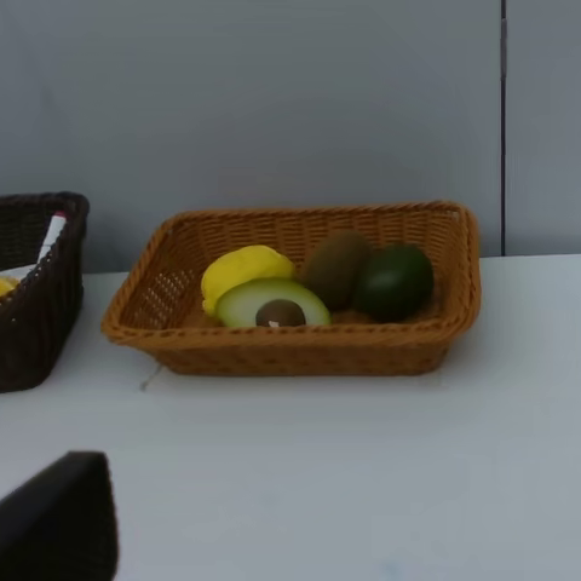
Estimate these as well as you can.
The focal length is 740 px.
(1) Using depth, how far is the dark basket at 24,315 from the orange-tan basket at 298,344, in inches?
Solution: 8.7 inches
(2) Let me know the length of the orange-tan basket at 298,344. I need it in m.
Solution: 0.288 meters
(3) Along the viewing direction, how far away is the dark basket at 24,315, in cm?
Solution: 57.4 centimeters
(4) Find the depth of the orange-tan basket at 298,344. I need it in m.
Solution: 0.526 meters
